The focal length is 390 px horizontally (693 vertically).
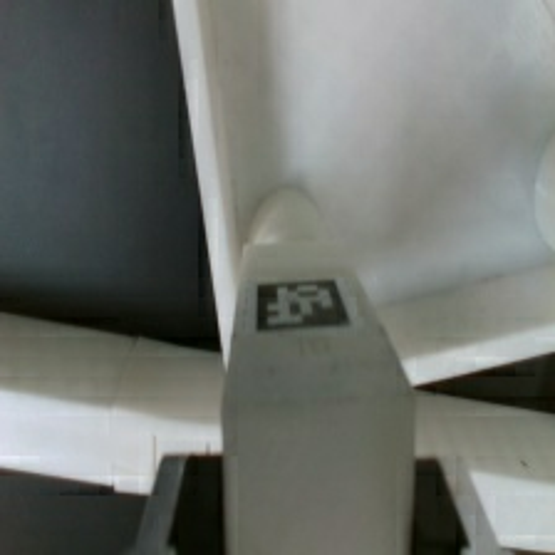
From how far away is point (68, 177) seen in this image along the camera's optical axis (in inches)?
6.08

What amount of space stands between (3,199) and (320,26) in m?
0.13

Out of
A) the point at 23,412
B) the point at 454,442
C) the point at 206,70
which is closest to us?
the point at 206,70

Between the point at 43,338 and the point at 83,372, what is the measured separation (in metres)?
0.02

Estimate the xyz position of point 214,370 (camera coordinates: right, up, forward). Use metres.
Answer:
(-0.029, -0.023, 0.166)

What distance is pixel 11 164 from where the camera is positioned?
0.15 metres

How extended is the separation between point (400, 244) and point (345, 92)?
0.139ft

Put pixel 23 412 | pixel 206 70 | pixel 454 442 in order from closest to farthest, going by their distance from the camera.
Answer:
pixel 206 70, pixel 23 412, pixel 454 442

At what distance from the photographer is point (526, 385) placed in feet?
0.60

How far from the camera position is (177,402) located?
153 mm

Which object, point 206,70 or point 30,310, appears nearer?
point 206,70

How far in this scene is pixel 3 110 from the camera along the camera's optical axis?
0.484ft

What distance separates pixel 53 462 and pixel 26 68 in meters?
0.08

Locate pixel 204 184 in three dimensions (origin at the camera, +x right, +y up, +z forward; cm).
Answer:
(-2.5, 1.6, 12.6)

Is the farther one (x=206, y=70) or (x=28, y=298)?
(x=28, y=298)

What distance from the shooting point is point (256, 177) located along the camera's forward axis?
15.3 cm

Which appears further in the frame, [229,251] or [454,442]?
[454,442]

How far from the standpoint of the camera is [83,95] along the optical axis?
0.483 feet

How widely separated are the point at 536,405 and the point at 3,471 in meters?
0.25

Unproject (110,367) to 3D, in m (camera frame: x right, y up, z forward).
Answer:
(-0.069, -0.021, 0.158)

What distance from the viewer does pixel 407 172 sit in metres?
0.15

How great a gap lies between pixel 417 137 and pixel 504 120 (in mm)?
33

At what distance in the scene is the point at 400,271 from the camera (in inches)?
6.44
